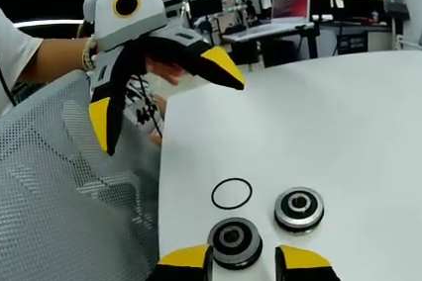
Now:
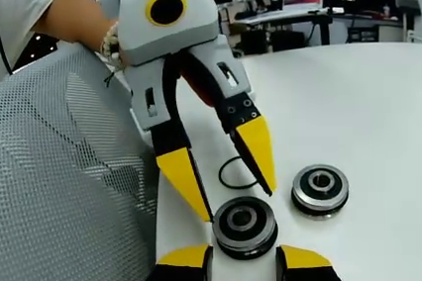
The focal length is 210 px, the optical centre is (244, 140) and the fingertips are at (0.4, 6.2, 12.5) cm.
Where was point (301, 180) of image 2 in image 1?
[282, 202]
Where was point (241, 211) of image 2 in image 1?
[230, 230]
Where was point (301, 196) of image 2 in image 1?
[282, 216]
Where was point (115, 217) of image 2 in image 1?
[115, 231]
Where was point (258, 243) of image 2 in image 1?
[246, 256]
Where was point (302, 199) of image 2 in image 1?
[283, 219]
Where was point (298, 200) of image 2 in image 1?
[280, 220]
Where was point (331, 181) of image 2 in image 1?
[308, 202]
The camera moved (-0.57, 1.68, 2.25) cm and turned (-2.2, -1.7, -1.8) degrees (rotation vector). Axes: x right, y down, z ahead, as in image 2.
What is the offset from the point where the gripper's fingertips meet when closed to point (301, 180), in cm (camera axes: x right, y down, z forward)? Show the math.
Match in image 1: (282, 202)
Lens distortion: small
Corrected for the turn = (282, 202) rotated by (2.2, 1.7, 1.8) degrees = (286, 195)
Parallax in x = 286 - 301 = -15 px
Pixels from centre = 286 - 244 = 42 px
Depth = (focal length × move right - pixels from centre × move ahead) / parallax = (210 × (-0.57) - 42 × 2.25) / (-15) = (-119.7 - 94.5) / (-15) = -214.2 / (-15) = 14.3 cm
Right of the camera ≈ 4.0 cm
Down from the camera ≈ 2.9 cm
From the fingertips = (right, down, depth) - fingertips = (4.0, 2.9, 14.3) - (0.4, 6.2, 12.5) = (3.6, -3.3, 1.8) cm
Between the fingers? no
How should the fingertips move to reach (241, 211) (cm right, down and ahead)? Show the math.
Match in image 1: (230, 230)
Lens distortion: small
Corrected for the turn = (230, 230) rotated by (2.2, 1.7, 1.8) degrees = (234, 220)
Parallax in y = 220 - 211 = 9 px, too small to triangulate
Depth by eye ≈ 13.5 cm
Right of the camera ≈ -0.2 cm
Down from the camera ≈ 4.8 cm
From the fingertips = (right, down, depth) - fingertips = (-0.2, 4.8, 13.5) - (0.4, 6.2, 12.5) = (-0.6, -1.4, 1.0) cm
Between the fingers? maybe
